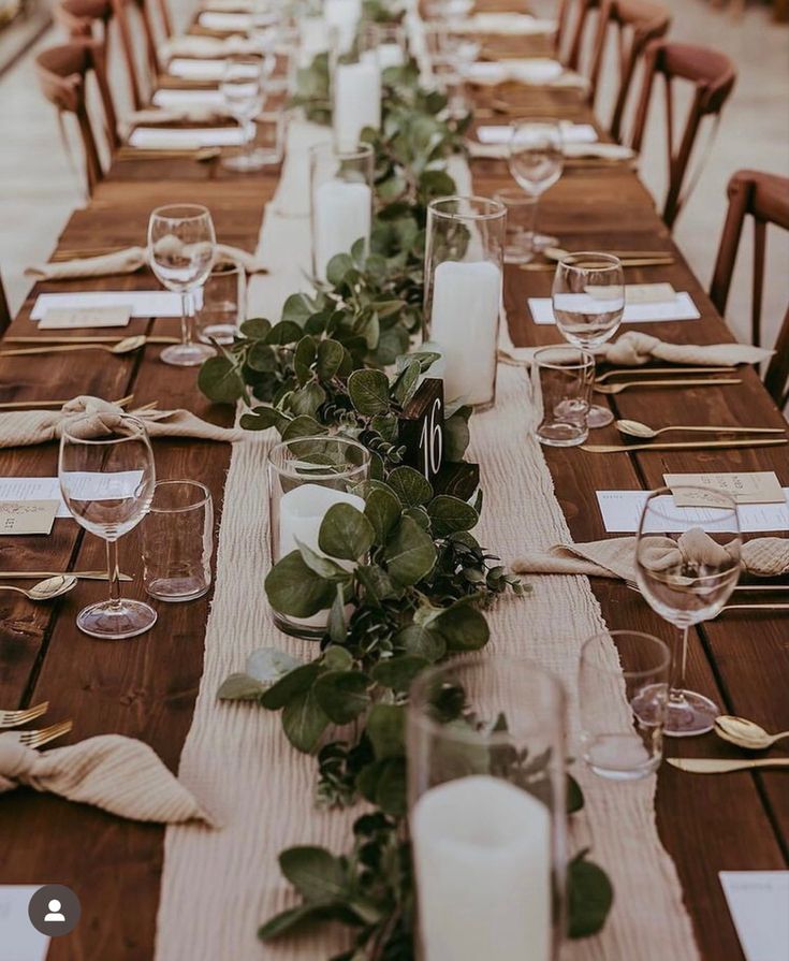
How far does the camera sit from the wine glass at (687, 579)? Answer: 1.73 meters
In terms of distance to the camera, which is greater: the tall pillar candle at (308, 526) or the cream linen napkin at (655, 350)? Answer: the cream linen napkin
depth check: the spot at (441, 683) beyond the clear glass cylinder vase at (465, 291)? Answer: no
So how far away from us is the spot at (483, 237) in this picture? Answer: 2.26 meters
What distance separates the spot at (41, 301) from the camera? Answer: 2.65 meters
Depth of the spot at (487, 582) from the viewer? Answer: 1.89 meters
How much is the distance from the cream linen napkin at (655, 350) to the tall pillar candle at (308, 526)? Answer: 0.75 meters
